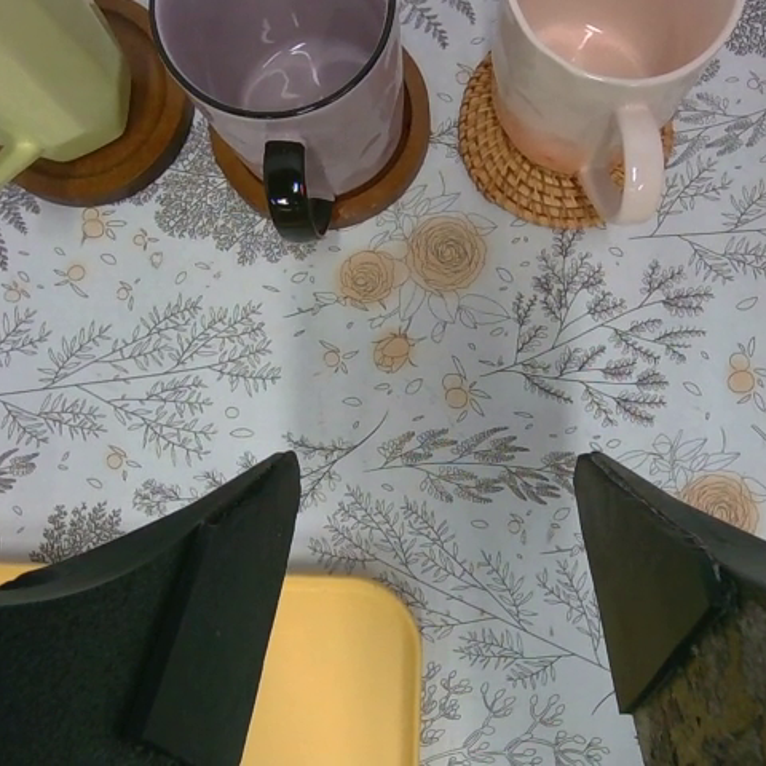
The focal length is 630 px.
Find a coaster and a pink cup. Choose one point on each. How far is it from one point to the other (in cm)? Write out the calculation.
Coaster: pixel (538, 195), depth ≈ 30.6 cm
Pink cup: pixel (294, 80), depth ≈ 30.1 cm
Gap in the image plane ≈ 13.1 cm
Depth gap = 30.6 − 30.1 = 0.5 cm
Total distance = √(gap in the image plane² + depth gap²) = √(13.1² + 0.5²) = 13.1 cm
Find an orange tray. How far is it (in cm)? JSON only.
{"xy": [340, 685], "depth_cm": 29.0}
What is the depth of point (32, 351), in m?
0.308
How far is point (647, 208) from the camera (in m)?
0.234
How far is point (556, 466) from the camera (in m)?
0.301
